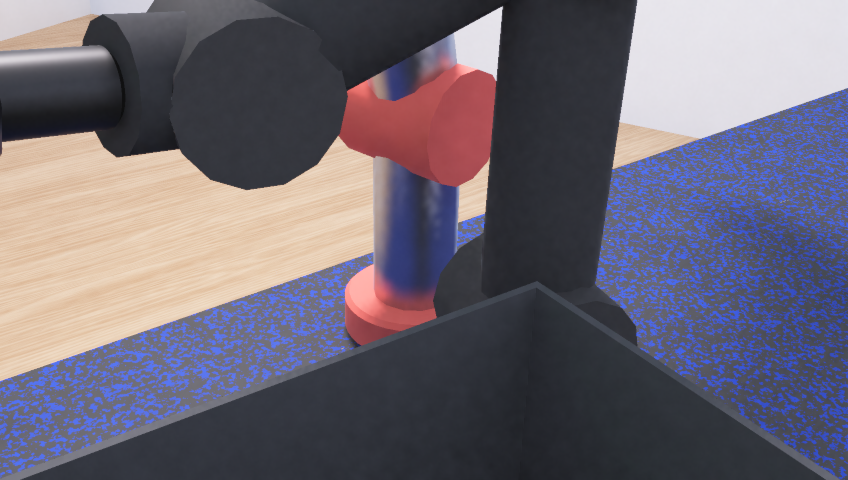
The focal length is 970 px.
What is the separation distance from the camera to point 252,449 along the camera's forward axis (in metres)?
0.40

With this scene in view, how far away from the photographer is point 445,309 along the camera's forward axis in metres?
0.60

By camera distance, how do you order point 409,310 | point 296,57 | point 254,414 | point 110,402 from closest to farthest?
1. point 254,414
2. point 296,57
3. point 110,402
4. point 409,310

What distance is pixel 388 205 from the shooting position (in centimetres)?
75.0

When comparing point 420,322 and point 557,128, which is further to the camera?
point 420,322

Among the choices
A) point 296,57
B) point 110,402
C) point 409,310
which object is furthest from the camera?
point 409,310

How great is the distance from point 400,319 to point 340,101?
12.53 inches

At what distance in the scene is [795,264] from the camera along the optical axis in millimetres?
942

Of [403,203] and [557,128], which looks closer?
[557,128]

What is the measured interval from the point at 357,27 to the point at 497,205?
5.17 inches

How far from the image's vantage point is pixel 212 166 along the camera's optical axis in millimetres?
475

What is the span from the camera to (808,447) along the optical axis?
704 millimetres

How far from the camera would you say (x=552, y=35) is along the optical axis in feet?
1.56

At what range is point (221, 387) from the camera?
0.75 m

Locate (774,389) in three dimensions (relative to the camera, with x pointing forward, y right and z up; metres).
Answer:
(0.764, 0.277, -0.118)

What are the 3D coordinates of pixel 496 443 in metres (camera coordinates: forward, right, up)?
(0.499, 0.037, -0.105)

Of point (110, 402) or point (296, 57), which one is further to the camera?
point (110, 402)

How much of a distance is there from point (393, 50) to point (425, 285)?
1.064ft

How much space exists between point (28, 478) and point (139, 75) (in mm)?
187

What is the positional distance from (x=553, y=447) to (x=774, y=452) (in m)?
0.14

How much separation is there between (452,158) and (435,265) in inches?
3.97

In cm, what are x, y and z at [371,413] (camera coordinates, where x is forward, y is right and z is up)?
(43.5, -2.4, -7.8)

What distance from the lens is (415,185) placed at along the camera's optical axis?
2.411 feet
